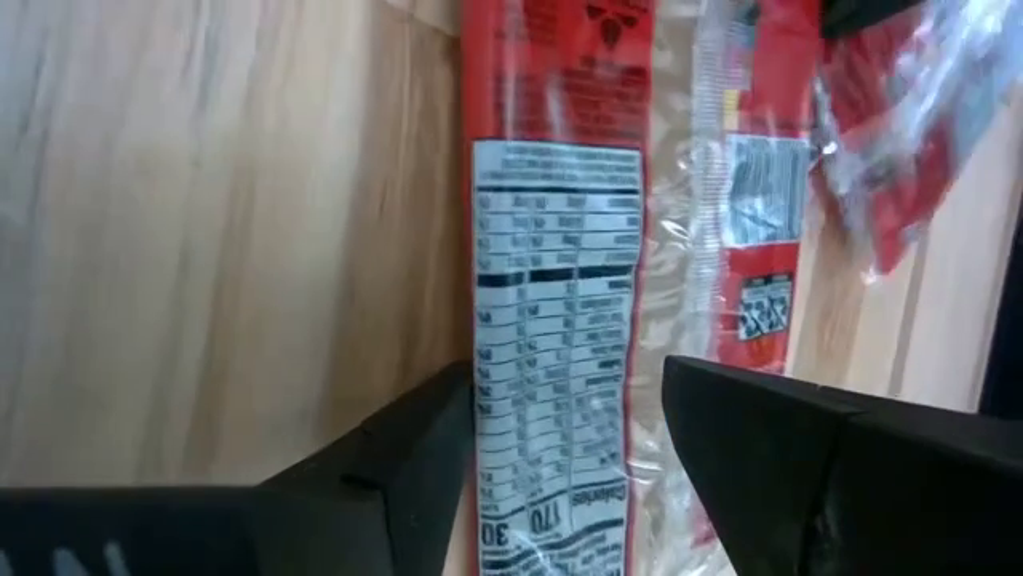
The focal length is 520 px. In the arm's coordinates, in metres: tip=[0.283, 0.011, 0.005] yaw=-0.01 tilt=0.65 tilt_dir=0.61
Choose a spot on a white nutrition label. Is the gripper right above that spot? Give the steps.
White nutrition label: pixel (550, 304)
Going straight down, the gripper lands at: (563, 383)
Error right in the picture ≈ -0.005 m
Error up in the picture ≈ 0.017 m
Picture right, in the arm's axes = (cos(yaw), sin(yaw)) = (cos(-0.01), sin(-0.01)) = (1.000, -0.010)
Picture up, in the arm's axes = (-sin(yaw), cos(yaw)) = (0.010, 1.000)
Move = error right × picture right + error up × picture up = -0.005 × (1.000, -0.010) + 0.017 × (0.010, 1.000) = (-0.005, 0.017) m
Goal = tip + move = (0.283, 0.011) + (-0.005, 0.017) = (0.278, 0.028) m
Length of the move = √((-0.005)² + 0.017²) = 0.018 m
Lined up (within 0.02 m)? 0.018 < 0.02, so yes
